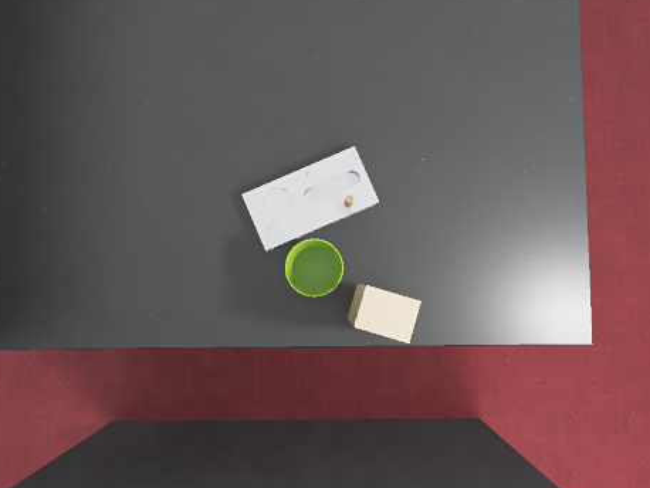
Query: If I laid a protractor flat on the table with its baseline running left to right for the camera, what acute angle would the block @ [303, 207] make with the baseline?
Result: 23 deg
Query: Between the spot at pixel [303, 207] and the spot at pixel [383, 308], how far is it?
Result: 23.6 cm
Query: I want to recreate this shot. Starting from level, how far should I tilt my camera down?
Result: 86 deg
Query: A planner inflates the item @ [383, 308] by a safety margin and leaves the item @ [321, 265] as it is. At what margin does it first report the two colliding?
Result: 2.9 cm
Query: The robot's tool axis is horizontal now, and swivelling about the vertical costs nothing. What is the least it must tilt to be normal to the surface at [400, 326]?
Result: 90 deg
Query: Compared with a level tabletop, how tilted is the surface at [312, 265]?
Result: 0 deg
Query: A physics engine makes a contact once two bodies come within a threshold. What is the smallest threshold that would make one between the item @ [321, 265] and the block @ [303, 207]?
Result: 1.6 cm
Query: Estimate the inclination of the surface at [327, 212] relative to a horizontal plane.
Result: 0 deg
